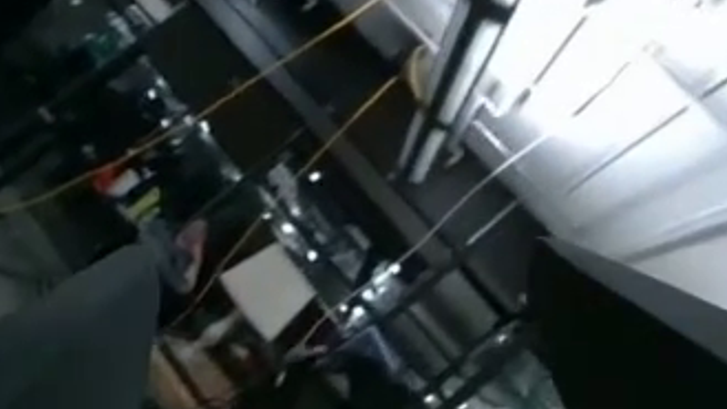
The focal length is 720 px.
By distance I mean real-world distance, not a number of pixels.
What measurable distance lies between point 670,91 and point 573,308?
3.627m

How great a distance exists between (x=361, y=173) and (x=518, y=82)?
1158 millimetres

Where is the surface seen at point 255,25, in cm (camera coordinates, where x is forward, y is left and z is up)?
(476.3, 74.6, 122.1)

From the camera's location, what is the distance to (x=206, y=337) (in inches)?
94.83

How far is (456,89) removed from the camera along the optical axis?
3.513 meters

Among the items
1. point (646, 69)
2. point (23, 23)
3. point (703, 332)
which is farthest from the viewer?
point (23, 23)

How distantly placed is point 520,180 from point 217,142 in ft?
7.009

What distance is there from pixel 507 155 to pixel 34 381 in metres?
5.127

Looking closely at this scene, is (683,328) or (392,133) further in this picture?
(392,133)

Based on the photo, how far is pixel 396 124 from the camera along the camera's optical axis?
16.292 feet

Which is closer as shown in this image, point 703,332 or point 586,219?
point 703,332

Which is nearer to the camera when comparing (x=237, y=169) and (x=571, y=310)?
(x=571, y=310)

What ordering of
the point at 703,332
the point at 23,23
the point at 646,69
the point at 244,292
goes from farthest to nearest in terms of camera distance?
the point at 23,23
the point at 646,69
the point at 244,292
the point at 703,332

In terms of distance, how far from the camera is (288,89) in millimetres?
4772

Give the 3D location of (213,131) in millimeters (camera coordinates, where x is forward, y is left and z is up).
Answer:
(4571, 987, 476)

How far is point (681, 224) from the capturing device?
410.1 centimetres

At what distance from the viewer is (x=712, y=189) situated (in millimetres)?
3689

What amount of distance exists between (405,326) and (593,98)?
179.4 cm

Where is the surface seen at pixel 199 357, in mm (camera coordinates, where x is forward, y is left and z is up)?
(2363, 547, -503)

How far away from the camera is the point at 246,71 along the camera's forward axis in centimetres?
469.8

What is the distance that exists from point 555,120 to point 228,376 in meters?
2.774

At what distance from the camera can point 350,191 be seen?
4.775 m

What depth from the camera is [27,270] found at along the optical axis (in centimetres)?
406.3
